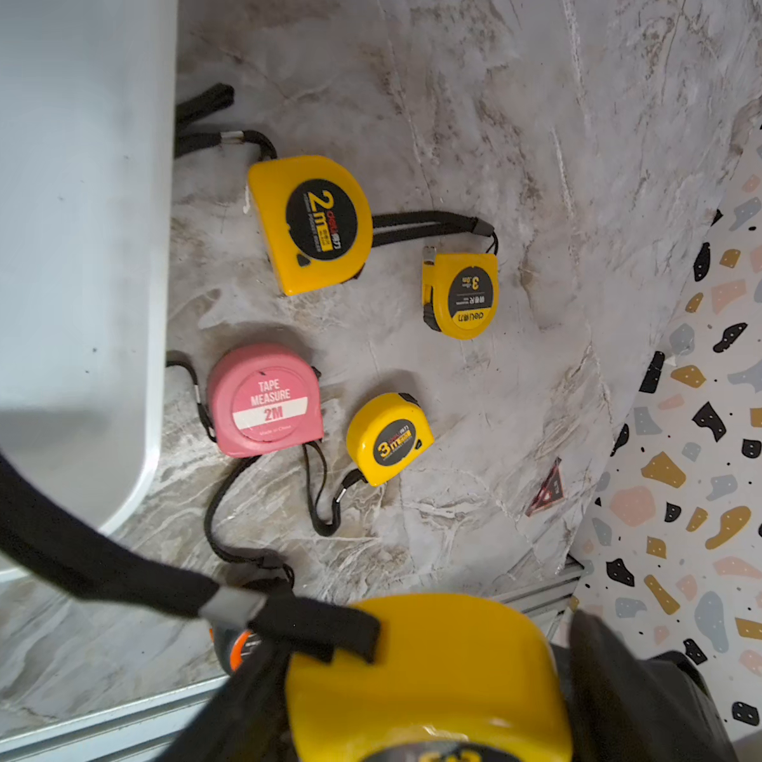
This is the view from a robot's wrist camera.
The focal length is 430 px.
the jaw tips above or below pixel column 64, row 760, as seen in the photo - above
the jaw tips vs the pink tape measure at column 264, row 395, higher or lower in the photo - lower
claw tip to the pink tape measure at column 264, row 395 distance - 17.7 cm
